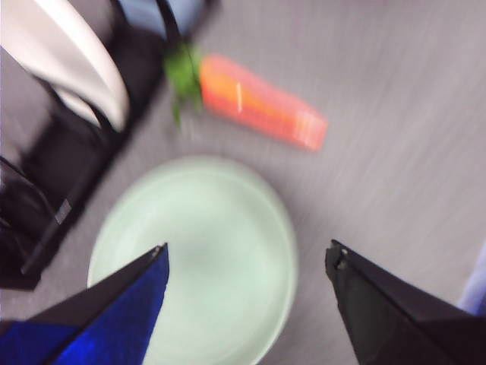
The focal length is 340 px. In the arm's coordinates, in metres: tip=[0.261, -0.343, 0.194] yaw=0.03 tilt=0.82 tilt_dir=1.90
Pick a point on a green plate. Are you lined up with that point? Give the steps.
Green plate: at (193, 258)
Going straight down, the gripper lands at: (316, 298)
Error right in the picture ≈ -0.116 m
Error up in the picture ≈ 0.040 m
Picture right, in the arm's axes = (cos(yaw), sin(yaw)) = (cos(0.03), sin(0.03)) = (1.000, 0.030)
Picture up, in the arm's axes = (-sin(yaw), cos(yaw)) = (-0.030, 1.000)
Move = error right × picture right + error up × picture up = -0.116 × (1.000, 0.030) + 0.040 × (-0.030, 1.000) = (-0.117, 0.037) m
New position = tip + move = (0.261, -0.343) + (-0.117, 0.037) = (0.144, -0.306) m
Length of the move = √((-0.117)² + 0.037²) = 0.123 m
Lined up (within 0.02 m)? 0.123 ≥ 0.02, so no
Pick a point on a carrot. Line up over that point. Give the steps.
Carrot: at (262, 103)
Going straight down, the gripper lands at: (316, 298)
Error right in the picture ≈ -0.032 m
Error up in the picture ≈ 0.179 m
Picture right, in the arm's axes = (cos(yaw), sin(yaw)) = (cos(0.03), sin(0.03)) = (1.000, 0.030)
Picture up, in the arm's axes = (-sin(yaw), cos(yaw)) = (-0.030, 1.000)
Move = error right × picture right + error up × picture up = -0.032 × (1.000, 0.030) + 0.179 × (-0.030, 1.000) = (-0.037, 0.178) m
New position = tip + move = (0.261, -0.343) + (-0.037, 0.178) = (0.224, -0.165) m
Length of the move = √((-0.037)² + 0.178²) = 0.182 m
Lined up before moving (within 0.02 m)? 0.182 ≥ 0.02, so no
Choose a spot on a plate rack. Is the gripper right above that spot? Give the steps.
Plate rack: at (68, 160)
Going straight down, the gripper lands at: (316, 298)
Error right in the picture ≈ -0.275 m
Error up in the picture ≈ 0.164 m
Picture right, in the arm's axes = (cos(yaw), sin(yaw)) = (cos(0.03), sin(0.03)) = (1.000, 0.030)
Picture up, in the arm's axes = (-sin(yaw), cos(yaw)) = (-0.030, 1.000)
Move = error right × picture right + error up × picture up = -0.275 × (1.000, 0.030) + 0.164 × (-0.030, 1.000) = (-0.280, 0.156) m
New position = tip + move = (0.261, -0.343) + (-0.280, 0.156) = (-0.019, -0.187) m
Length of the move = √((-0.280)² + 0.156²) = 0.321 m
Lined up (within 0.02 m)? 0.321 ≥ 0.02, so no
